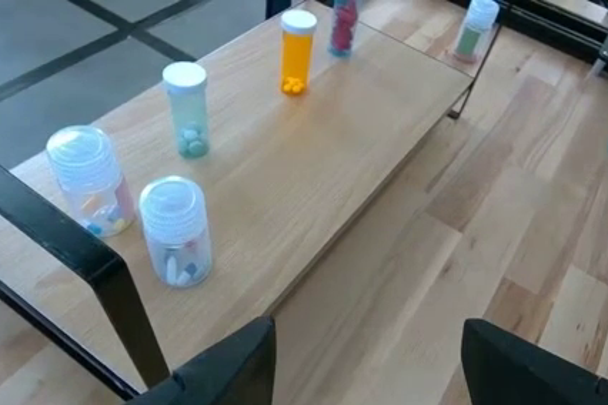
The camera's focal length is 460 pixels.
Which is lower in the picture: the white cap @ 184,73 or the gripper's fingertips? the gripper's fingertips
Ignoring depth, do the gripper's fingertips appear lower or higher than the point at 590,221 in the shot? lower
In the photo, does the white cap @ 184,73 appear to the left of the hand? yes
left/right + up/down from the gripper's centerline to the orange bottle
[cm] left: 3.9 centimeters and up: 10.6 centimeters
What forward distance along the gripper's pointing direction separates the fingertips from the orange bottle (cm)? ~28.8 centimeters
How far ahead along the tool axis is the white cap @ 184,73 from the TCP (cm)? ~21.0 centimeters
